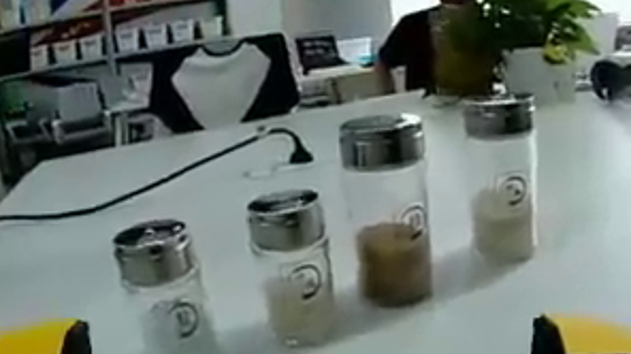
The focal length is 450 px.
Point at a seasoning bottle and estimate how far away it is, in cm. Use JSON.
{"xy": [382, 146], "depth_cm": 26.8}
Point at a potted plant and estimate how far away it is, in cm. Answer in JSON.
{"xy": [525, 18], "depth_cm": 96.4}
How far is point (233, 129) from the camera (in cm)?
124.6
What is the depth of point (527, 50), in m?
0.981
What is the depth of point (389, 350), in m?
0.238
